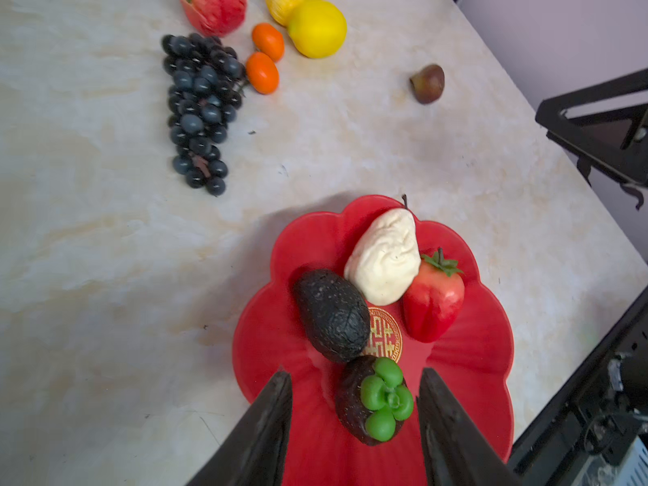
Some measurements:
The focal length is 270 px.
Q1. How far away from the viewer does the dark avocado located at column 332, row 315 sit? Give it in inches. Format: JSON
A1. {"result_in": 8.5}

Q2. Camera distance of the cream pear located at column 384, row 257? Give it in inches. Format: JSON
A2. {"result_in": 9.5}

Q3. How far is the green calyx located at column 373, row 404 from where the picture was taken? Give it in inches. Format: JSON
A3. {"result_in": 7.7}

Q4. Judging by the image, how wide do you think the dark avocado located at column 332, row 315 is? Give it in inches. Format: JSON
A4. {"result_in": 2.1}

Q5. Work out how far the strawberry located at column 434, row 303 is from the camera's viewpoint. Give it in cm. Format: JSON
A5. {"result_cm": 25.7}

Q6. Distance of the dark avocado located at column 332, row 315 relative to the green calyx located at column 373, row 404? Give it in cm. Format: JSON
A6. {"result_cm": 6.6}

